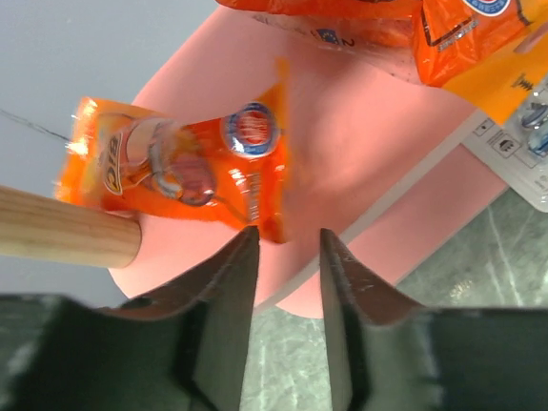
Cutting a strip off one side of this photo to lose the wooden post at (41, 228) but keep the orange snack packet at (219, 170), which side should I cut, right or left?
left

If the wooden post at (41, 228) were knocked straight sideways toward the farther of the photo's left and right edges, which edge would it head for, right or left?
right

